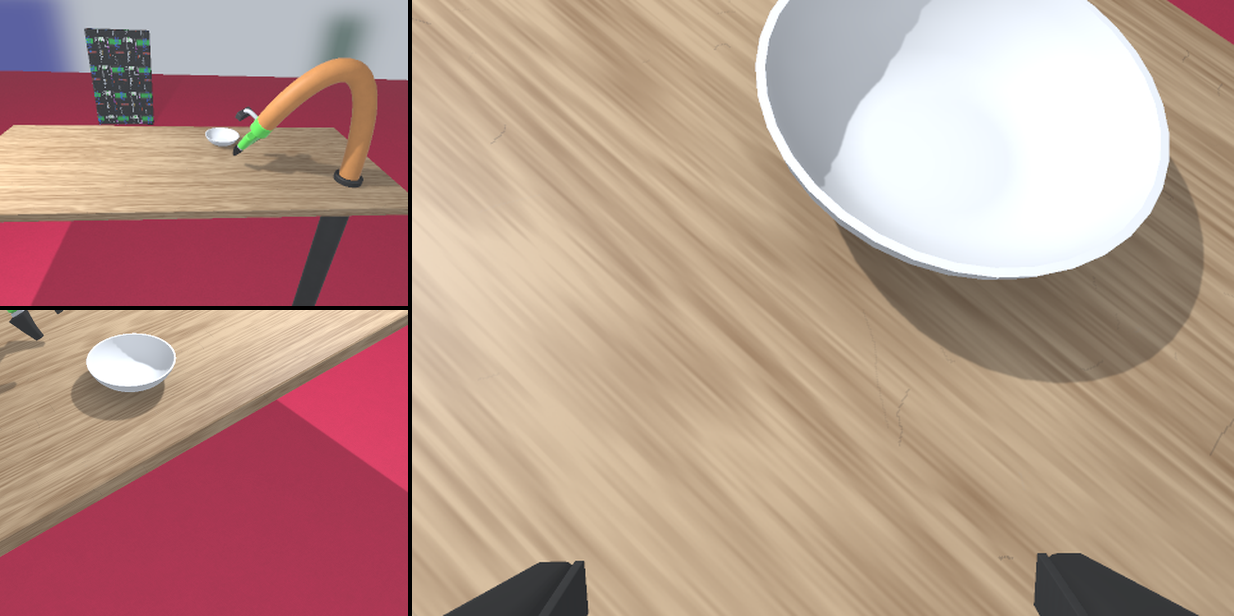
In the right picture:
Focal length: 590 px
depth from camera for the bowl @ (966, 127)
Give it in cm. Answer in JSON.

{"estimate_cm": 22.7}

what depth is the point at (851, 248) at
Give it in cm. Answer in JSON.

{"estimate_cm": 20.3}

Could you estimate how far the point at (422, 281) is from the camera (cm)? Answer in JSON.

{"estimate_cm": 17.8}

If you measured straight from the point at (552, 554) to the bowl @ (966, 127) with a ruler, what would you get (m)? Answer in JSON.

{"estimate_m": 0.198}

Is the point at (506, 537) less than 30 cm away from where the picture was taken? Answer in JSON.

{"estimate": true}

